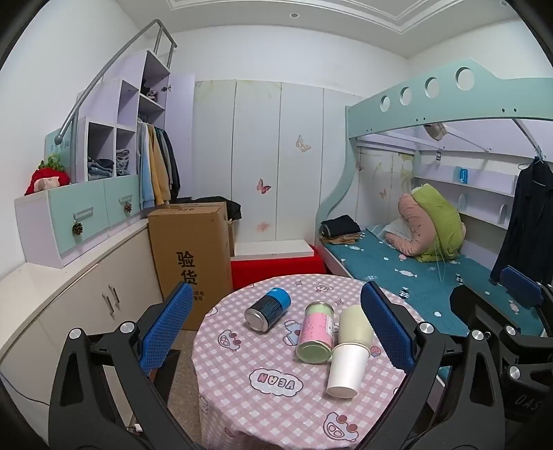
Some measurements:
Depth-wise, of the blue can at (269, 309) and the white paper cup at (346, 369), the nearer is the white paper cup.
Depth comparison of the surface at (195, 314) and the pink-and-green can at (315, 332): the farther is the surface at (195, 314).
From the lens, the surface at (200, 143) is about 160 centimetres away.
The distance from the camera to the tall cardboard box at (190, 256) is 111 centimetres.
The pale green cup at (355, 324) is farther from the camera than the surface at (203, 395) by 10 centimetres.
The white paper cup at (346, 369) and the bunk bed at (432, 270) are 133 centimetres apart.
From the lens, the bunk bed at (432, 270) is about 117 centimetres away.
